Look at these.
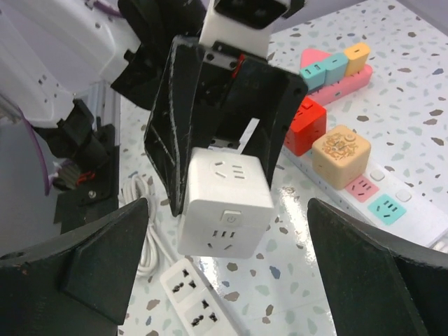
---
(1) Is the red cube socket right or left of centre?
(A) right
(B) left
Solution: (A)
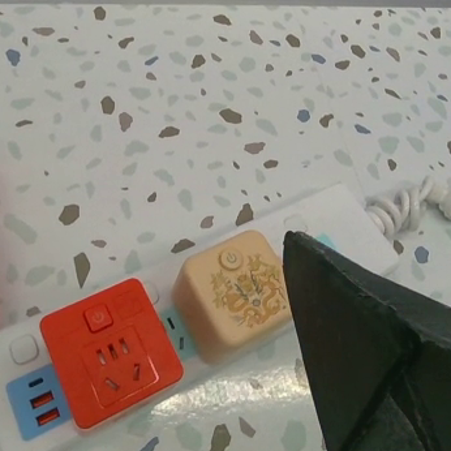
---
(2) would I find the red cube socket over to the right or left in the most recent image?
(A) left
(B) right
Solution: (A)
